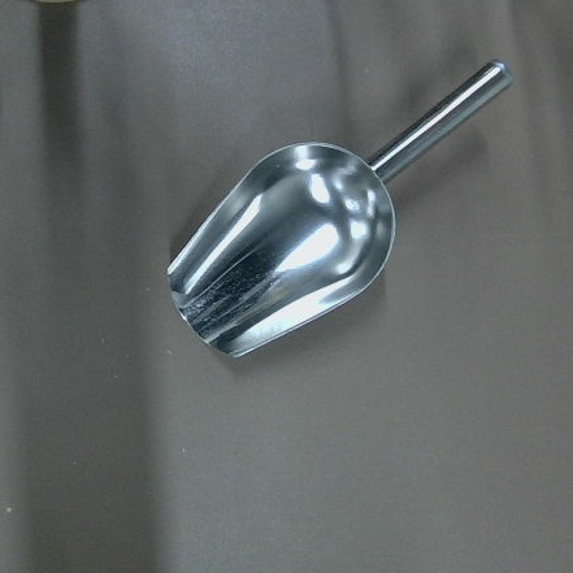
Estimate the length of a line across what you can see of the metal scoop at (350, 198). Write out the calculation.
Real span ≈ 8.0 cm
Endpoints: (296, 144), (392, 241)
Span in the image = √((392 − 296)² + (241 − 144)²) = 136 px
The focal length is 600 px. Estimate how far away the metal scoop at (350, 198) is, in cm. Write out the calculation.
Distance from the camera = focal length × real span / span in the image = 600 × 8.0 / 136 = 35.3 cm
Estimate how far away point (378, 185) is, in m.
0.343
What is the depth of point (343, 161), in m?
0.351
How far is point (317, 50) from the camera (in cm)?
39.9
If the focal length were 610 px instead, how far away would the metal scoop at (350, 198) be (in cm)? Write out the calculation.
Distance from the camera = focal length × real span / span in the image = 610 × 8.0 / 136 = 35.9 cm
